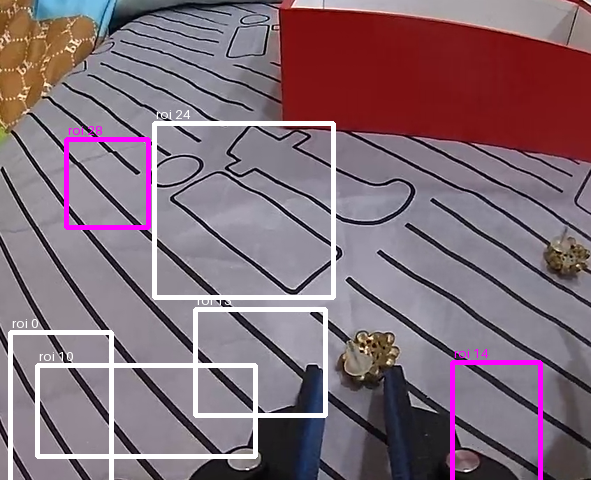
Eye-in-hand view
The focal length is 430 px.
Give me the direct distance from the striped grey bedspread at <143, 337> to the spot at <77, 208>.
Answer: about 83 millimeters
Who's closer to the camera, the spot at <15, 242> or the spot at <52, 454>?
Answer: the spot at <52, 454>
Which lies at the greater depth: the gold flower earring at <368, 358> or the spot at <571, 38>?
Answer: the spot at <571, 38>
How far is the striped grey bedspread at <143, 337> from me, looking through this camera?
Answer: about 139 millimeters
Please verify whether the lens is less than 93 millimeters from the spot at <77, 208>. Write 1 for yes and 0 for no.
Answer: 0
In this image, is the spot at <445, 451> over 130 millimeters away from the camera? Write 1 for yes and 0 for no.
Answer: 0
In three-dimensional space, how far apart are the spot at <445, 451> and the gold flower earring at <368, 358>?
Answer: about 51 millimeters
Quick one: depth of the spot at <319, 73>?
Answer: about 195 millimeters
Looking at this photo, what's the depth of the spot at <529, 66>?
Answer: about 169 millimeters
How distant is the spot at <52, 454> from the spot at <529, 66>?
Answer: about 248 millimeters
